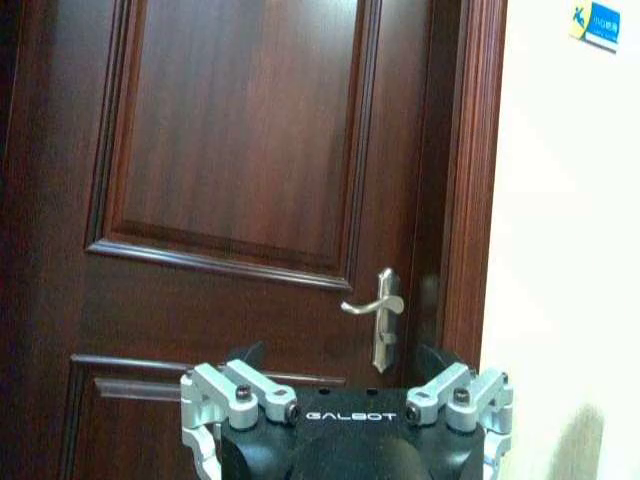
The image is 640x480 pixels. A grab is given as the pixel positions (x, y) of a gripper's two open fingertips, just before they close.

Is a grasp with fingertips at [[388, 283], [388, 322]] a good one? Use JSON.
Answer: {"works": true}

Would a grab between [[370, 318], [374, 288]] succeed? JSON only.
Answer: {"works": true}

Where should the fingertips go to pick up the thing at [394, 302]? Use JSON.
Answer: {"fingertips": [[367, 290], [367, 318]]}

